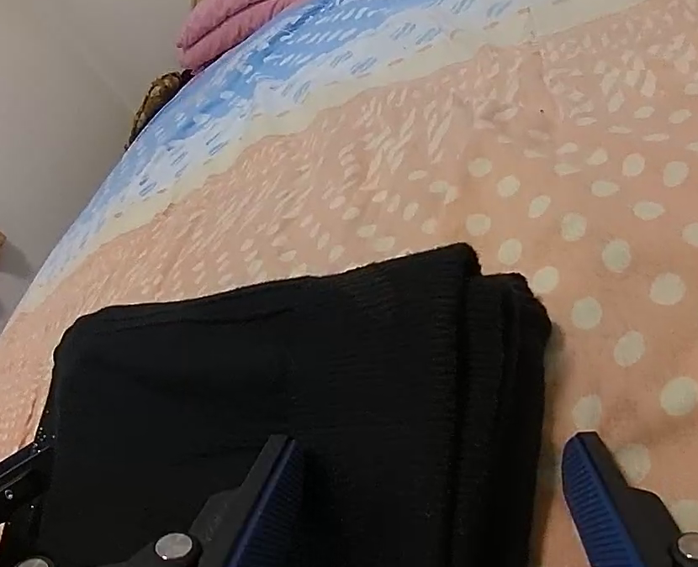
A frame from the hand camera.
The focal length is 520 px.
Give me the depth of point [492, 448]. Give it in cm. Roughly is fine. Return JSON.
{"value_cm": 11}
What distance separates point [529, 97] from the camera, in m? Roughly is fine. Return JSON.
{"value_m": 0.22}
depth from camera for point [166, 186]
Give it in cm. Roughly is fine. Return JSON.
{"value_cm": 62}
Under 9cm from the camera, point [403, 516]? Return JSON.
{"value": false}
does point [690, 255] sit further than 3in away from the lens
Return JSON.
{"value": true}
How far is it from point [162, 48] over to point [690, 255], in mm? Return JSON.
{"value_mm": 2395}
